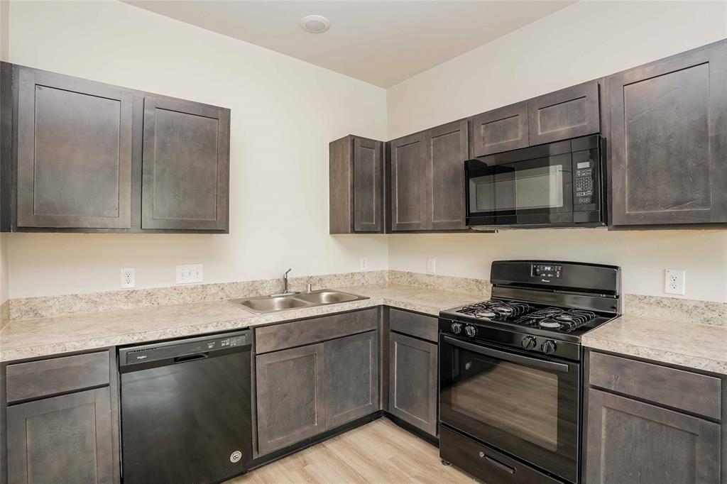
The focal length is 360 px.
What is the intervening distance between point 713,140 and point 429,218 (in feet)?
5.13

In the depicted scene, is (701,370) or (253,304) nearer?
(701,370)

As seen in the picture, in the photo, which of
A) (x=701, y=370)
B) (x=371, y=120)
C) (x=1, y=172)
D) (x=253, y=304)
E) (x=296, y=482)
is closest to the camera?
(x=701, y=370)

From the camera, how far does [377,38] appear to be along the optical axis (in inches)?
106

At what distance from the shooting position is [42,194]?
5.74 feet

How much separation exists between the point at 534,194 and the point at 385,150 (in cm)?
141

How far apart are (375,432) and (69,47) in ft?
10.2

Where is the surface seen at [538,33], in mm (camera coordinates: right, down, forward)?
(1185, -1416, 2467)

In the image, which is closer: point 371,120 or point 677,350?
point 677,350

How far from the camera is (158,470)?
181 centimetres

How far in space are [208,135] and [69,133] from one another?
2.17 feet

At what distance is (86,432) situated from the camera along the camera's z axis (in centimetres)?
164

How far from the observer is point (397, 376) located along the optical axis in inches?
103

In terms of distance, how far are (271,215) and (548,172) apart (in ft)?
6.42

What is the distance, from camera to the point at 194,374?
1.90 m

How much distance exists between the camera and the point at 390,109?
3.63 m

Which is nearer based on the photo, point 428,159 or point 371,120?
point 428,159

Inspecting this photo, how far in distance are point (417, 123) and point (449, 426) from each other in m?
2.47

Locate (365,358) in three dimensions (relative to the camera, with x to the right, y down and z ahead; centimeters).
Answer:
(1, 84, 263)

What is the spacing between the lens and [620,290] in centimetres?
207

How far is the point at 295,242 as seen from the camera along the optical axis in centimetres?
300

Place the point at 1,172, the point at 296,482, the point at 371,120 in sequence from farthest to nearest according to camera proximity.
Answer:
the point at 371,120
the point at 296,482
the point at 1,172

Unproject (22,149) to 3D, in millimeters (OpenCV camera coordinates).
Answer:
(-1596, -434, 1704)
